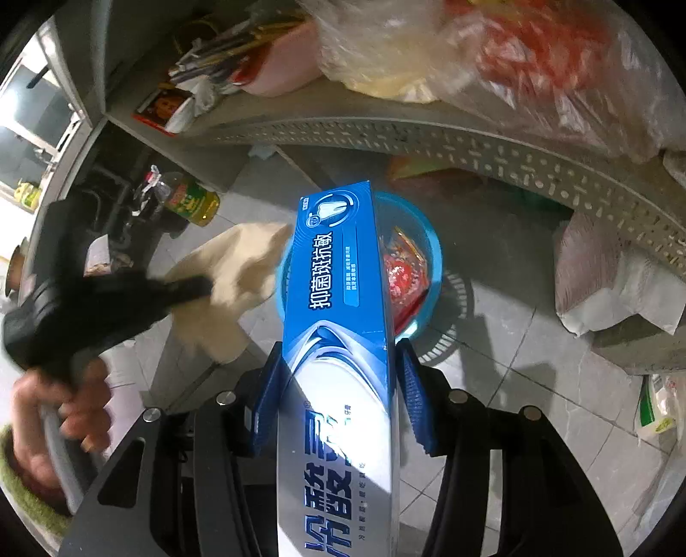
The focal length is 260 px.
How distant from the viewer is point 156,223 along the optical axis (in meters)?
1.024

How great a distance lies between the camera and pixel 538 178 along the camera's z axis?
0.526 feet

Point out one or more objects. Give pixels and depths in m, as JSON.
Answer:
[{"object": "long blue toothpaste box", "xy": [338, 273], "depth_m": 0.119}]

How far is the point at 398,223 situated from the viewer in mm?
405

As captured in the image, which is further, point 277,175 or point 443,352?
point 277,175

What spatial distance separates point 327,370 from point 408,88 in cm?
24.3

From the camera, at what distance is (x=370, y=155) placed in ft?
2.201

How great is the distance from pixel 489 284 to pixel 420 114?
374 mm

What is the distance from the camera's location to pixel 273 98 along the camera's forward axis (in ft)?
1.101

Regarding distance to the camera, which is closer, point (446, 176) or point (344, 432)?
point (344, 432)

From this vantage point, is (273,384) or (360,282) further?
(360,282)

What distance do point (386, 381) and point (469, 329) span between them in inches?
16.80

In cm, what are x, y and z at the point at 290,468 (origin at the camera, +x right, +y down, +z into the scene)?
(-1.9, 7.1, 8.1)

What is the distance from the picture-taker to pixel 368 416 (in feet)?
0.279

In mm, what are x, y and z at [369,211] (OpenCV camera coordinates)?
(16, -37, 133)

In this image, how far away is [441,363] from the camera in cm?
45.5

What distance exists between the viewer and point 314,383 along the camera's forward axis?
0.097 m

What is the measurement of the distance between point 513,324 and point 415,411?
0.442 meters
